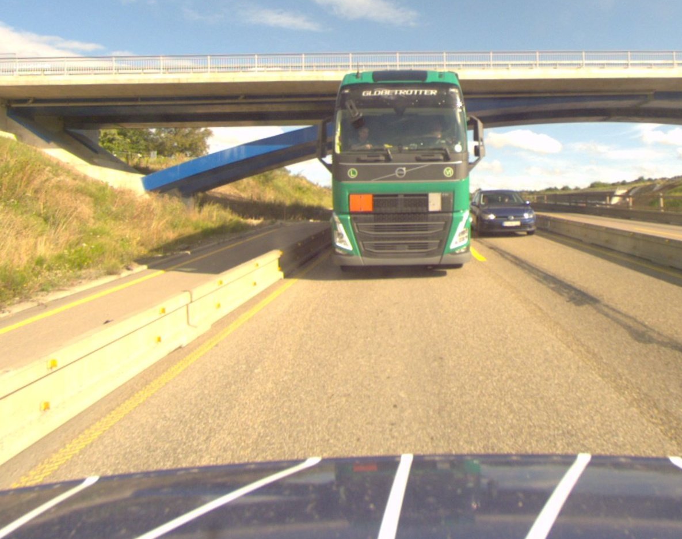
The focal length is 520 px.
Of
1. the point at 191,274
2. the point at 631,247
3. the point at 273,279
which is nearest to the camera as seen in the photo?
the point at 273,279

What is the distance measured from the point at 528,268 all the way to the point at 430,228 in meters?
2.85

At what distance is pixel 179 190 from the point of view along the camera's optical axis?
3560cm

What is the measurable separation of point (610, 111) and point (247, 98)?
2320 centimetres

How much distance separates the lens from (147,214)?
18485 mm

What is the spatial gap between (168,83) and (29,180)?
12549 mm

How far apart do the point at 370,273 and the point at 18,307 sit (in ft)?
18.6

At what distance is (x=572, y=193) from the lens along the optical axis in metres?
36.8

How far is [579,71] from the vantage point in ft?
82.1

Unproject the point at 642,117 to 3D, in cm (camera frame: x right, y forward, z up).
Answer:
(2071, 3241, 1019)

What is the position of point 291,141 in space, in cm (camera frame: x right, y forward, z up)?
(-263, 2960, 730)

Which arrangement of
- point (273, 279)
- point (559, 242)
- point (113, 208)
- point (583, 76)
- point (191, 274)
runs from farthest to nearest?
point (583, 76), point (113, 208), point (559, 242), point (191, 274), point (273, 279)

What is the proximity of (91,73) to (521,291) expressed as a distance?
28299 millimetres

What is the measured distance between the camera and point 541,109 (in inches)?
1141

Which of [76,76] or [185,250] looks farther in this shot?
[76,76]

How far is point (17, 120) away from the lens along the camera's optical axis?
3112 cm

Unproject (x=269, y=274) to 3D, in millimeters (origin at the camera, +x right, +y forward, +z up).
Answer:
(-1123, 9147, -37)

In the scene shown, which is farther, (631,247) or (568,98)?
(568,98)

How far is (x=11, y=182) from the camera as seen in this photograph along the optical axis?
51.8 ft

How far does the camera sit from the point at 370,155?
9.02m

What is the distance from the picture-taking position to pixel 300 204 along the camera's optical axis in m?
42.3

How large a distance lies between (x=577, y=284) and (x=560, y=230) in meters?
7.84

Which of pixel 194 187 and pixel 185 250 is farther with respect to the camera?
pixel 194 187
